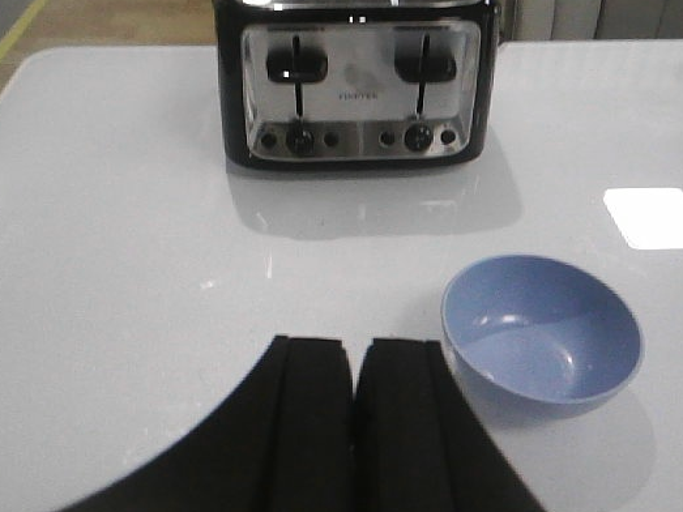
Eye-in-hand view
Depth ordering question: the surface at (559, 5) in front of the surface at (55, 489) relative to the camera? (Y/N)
N
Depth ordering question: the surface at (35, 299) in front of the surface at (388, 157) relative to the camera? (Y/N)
Y
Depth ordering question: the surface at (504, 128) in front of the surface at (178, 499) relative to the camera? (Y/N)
N
